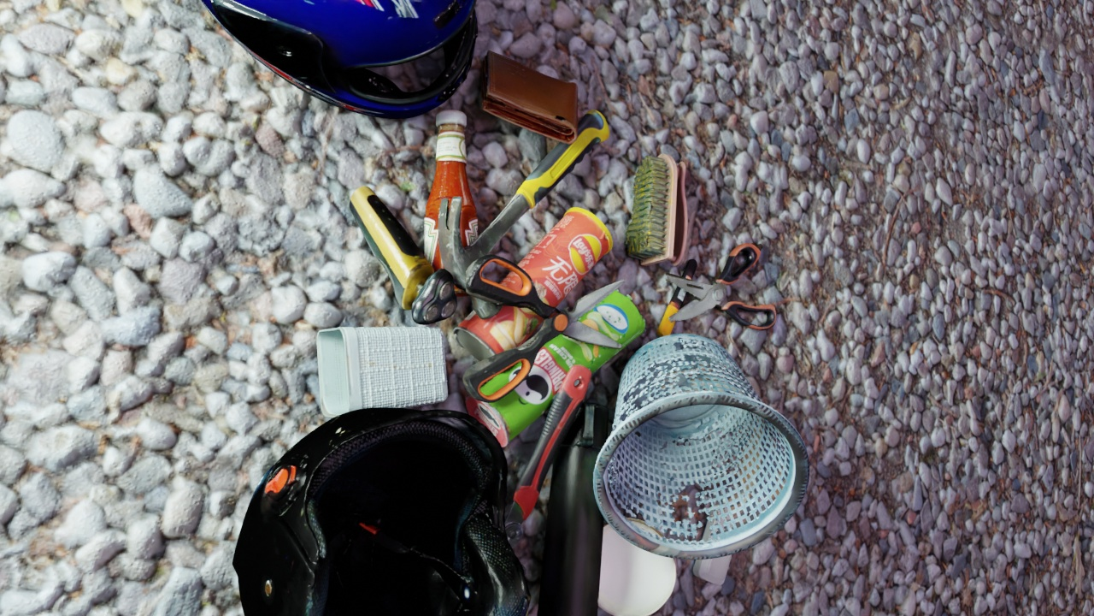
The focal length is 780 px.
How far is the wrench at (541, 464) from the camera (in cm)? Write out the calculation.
Opposite edges: (582, 365), (509, 539)
Actual size across the view ≈ 21.2 cm
Size in pixels = √((582 − 509)² + (539 − 365)²) = 189 px
Distance = focal length × actual size / size in pixels = 780 × 21.2 / 189 = 87.5 cm
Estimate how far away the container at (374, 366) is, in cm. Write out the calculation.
Opposite edges: (317, 372), (446, 372)
Actual size across the view ≈ 13.3 cm
Size in pixels = 446 − 317 = 129 px
Distance = focal length × actual size / size in pixels = 780 × 13.3 / 129 = 80.4 cm
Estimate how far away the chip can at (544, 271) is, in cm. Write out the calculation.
Opposite edges: (600, 219), (470, 355)
Actual size across the view ≈ 21.9 cm
Size in pixels = √((600 − 470)² + (355 − 219)²) = 188 px
Distance = focal length × actual size / size in pixels = 780 × 21.9 / 188 = 90.9 cm
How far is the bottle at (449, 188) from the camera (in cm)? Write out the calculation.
Opposite edges: (440, 111), (440, 268)
Actual size across the view ≈ 17.5 cm
Size in pixels = 268 − 111 = 157 px
Distance = focal length × actual size / size in pixels = 780 × 17.5 / 157 = 86.9 cm
